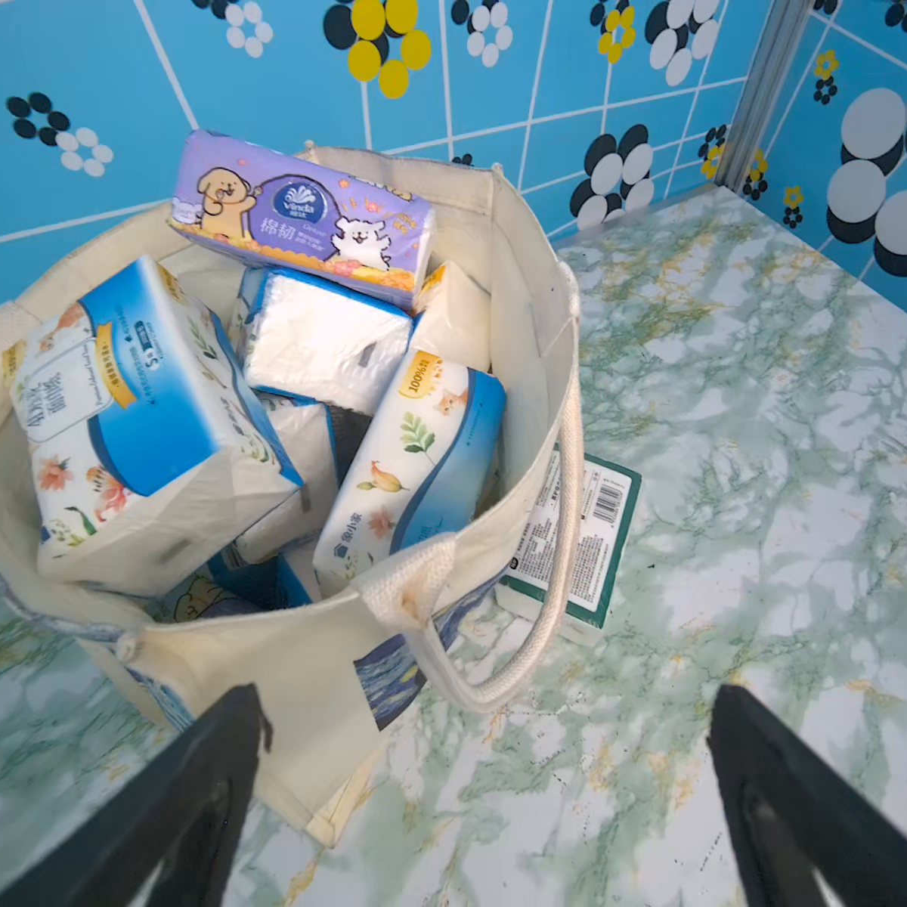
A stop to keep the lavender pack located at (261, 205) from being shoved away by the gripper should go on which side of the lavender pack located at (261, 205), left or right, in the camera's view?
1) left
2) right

1

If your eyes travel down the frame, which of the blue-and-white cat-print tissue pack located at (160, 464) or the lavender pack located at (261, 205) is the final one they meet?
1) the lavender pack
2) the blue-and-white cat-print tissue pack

2

